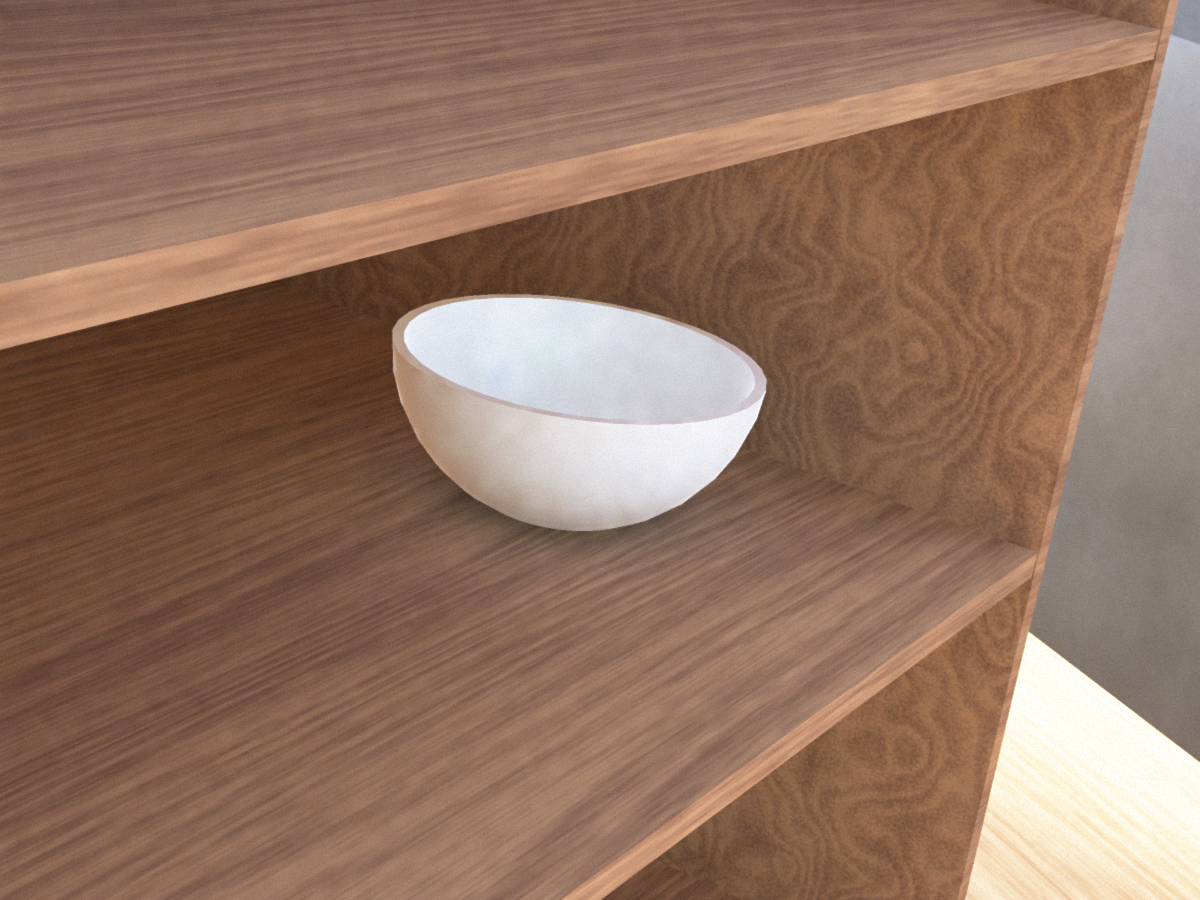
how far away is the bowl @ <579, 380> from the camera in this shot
575 mm

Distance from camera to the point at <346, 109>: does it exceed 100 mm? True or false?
true

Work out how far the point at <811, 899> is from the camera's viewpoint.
623 mm

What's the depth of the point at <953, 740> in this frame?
585 mm

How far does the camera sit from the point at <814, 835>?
617 mm

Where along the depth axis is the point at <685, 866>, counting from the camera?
646 mm

